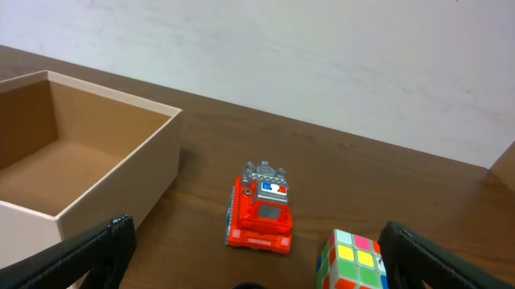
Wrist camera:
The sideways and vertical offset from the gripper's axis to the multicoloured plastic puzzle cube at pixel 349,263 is 8.2 cm right and 11.9 cm down.
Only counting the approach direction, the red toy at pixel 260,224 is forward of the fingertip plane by 13.6 cm.
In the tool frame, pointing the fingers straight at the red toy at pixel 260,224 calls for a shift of 0.4 cm right and 11.5 cm down.
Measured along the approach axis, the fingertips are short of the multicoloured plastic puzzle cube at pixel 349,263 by 9.1 cm.
